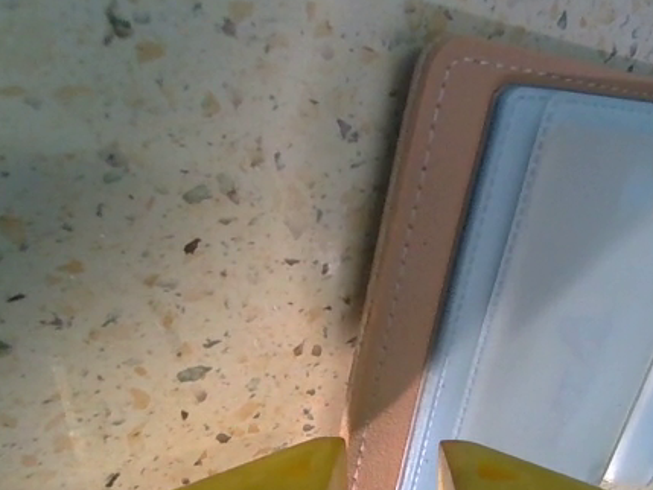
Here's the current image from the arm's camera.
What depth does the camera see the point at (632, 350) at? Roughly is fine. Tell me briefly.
Close to 127 mm.
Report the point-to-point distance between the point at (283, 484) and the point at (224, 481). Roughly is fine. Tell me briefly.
It's about 8 mm.
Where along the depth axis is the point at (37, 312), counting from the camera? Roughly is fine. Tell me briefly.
74 mm.
